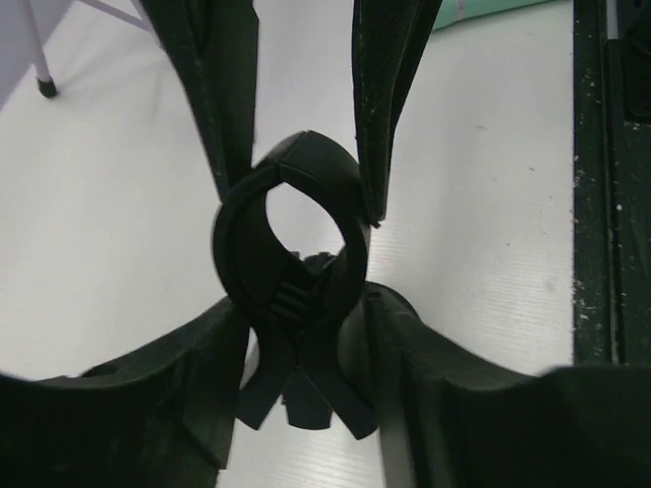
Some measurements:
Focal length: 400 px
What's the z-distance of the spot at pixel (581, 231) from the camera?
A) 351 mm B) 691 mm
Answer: A
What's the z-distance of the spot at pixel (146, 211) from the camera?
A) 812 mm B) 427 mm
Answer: B
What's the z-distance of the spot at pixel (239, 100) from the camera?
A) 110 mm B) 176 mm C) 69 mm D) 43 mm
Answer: A
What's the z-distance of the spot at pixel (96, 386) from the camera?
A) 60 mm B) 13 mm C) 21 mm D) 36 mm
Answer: A
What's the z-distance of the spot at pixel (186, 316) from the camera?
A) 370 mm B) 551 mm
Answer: A
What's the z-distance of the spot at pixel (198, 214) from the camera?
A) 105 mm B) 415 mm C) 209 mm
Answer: B
